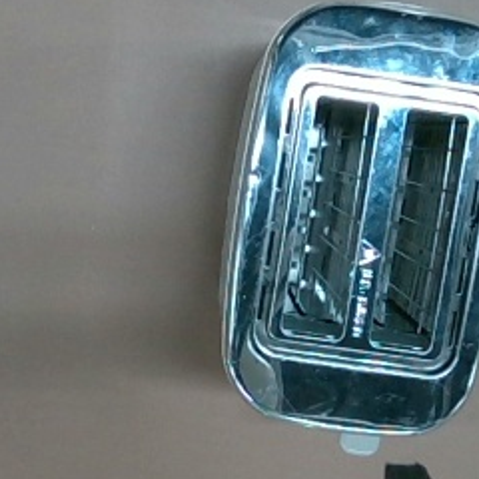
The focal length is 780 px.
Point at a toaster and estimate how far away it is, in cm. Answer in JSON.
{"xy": [378, 140], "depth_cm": 43.7}
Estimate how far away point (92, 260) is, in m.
0.626
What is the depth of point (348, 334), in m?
0.451
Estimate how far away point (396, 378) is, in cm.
44.7
